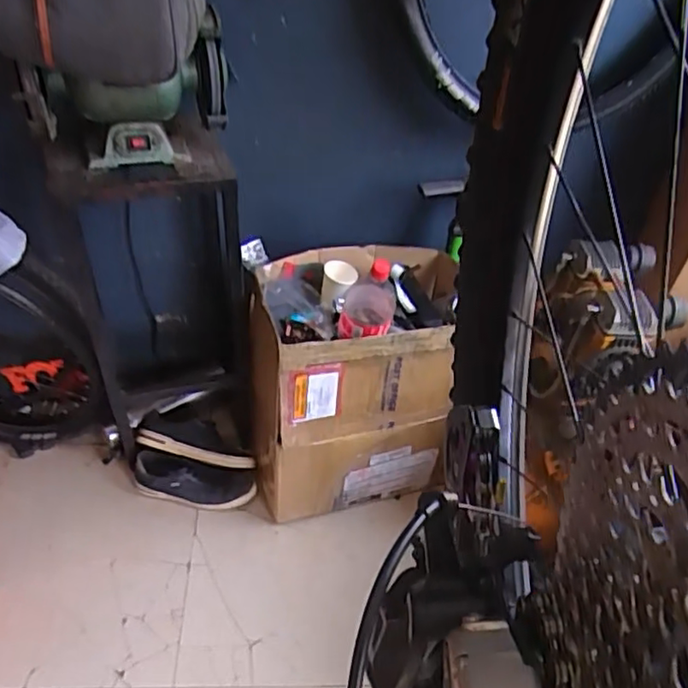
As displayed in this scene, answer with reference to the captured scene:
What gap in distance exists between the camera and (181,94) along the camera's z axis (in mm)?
1061

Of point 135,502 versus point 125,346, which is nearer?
point 135,502

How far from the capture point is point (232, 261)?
124.9 centimetres

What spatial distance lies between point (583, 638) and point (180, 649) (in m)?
1.157

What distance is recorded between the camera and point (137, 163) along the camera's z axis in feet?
3.526

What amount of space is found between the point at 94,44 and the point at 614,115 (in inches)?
35.07

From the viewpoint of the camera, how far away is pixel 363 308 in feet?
3.928

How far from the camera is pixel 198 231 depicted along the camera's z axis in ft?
4.390

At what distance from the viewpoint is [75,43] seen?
922 mm

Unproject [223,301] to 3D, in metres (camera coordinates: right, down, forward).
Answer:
(-0.262, -0.081, 1.399)

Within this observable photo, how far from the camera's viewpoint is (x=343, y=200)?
1301mm

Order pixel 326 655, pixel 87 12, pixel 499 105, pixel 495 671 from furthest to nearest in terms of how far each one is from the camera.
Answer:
pixel 326 655 > pixel 87 12 > pixel 499 105 > pixel 495 671

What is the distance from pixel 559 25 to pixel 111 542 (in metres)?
1.270

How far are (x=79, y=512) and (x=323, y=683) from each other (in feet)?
2.140

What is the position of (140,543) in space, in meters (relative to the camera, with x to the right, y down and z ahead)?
(-0.435, 0.432, 1.292)

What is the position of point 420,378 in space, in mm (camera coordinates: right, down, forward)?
(143, 72, 1178)

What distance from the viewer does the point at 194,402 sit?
5.102 feet

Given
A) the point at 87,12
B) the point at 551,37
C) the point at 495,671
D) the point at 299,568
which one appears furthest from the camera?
the point at 299,568

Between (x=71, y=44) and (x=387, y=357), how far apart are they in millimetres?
652

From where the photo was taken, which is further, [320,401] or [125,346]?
[125,346]

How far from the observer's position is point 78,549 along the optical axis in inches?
50.46

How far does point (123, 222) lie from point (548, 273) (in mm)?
886

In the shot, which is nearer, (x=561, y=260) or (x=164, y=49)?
(x=164, y=49)
